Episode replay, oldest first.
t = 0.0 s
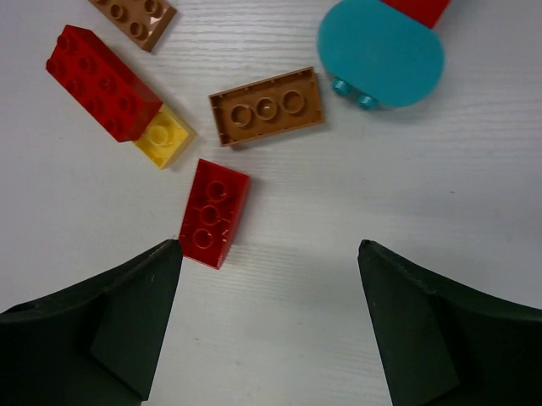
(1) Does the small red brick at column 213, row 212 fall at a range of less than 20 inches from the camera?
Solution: Yes.
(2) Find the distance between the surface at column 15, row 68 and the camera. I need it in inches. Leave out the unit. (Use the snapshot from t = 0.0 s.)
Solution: 9.2
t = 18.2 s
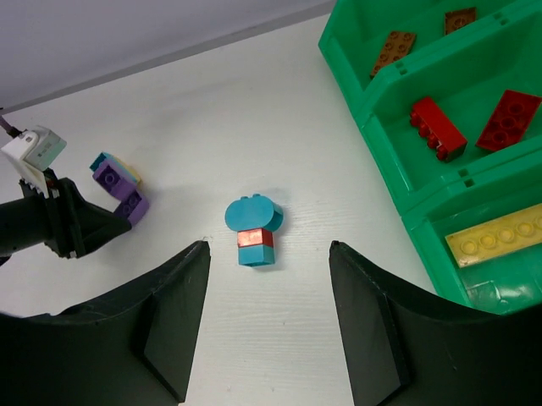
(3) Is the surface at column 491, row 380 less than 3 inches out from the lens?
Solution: Yes.
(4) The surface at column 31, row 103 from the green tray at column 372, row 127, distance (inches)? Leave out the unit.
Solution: 28.4
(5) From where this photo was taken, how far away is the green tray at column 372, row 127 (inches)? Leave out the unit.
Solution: 13.5
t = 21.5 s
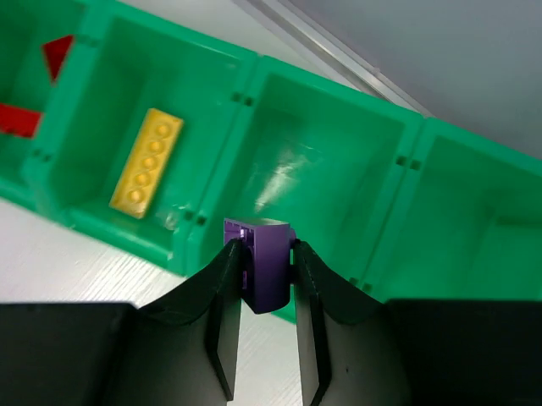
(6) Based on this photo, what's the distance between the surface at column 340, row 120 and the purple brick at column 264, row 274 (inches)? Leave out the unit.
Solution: 7.0
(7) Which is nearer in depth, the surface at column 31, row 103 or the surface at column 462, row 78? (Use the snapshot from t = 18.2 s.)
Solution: surface at column 462, row 78
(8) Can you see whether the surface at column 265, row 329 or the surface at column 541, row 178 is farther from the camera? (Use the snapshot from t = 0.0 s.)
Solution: surface at column 265, row 329
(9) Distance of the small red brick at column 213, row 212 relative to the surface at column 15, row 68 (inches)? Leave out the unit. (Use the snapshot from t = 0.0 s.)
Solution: 7.0
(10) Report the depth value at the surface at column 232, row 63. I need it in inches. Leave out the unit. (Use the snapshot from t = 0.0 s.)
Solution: 8.0
